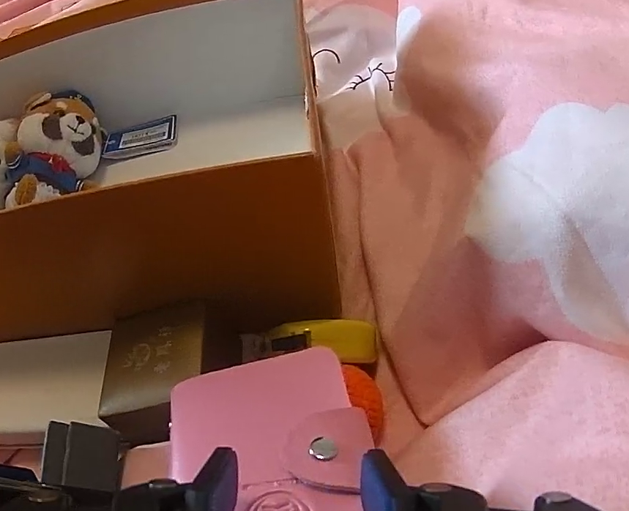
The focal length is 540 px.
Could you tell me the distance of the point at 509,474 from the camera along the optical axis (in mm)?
167

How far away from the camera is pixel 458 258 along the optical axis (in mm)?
227

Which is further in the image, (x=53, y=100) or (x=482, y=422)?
(x=53, y=100)

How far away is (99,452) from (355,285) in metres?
0.157

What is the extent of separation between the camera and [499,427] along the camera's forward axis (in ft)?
0.612

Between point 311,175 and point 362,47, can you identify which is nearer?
point 311,175

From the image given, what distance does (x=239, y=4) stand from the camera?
0.354m

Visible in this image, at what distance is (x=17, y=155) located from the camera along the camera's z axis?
33.9cm

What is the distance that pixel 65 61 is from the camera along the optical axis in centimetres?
37.1

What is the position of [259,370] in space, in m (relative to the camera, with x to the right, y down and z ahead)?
(-0.022, 0.046, 0.215)

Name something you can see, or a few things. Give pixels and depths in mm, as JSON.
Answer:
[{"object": "orange box", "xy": [90, 262], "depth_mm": 237}, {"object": "pink card holder", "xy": [274, 415], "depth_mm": 195}]

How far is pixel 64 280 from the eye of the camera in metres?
0.244

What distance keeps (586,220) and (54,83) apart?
38.0 centimetres

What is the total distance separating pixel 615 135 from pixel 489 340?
106mm

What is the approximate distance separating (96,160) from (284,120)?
14.3cm

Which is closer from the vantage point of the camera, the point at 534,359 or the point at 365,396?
the point at 534,359

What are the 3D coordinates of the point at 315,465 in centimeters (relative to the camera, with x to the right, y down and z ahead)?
(0.1, 6.8, 17.1)

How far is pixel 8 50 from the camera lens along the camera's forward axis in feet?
1.156
